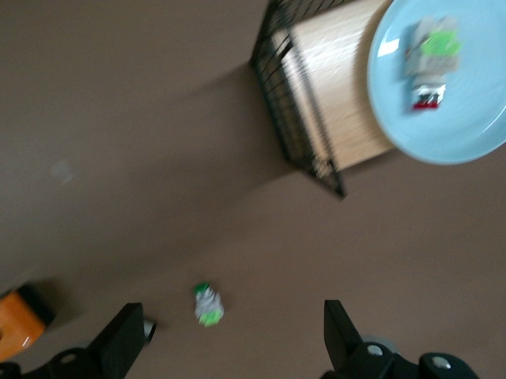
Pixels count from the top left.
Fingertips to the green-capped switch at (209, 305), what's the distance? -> approximately 36.2 centimeters
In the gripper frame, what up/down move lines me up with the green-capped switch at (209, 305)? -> 15.0 centimeters down
